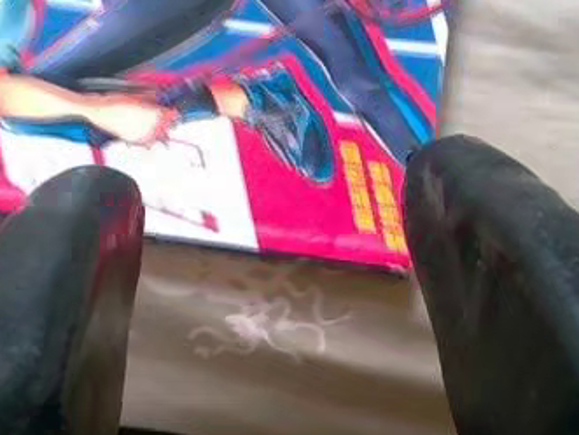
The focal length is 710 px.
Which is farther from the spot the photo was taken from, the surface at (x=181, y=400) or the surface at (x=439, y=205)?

the surface at (x=181, y=400)

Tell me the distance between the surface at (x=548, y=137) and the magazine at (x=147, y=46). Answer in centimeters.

13.0cm

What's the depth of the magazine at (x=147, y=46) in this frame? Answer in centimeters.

21.6cm

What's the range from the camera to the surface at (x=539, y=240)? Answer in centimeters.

6.8cm

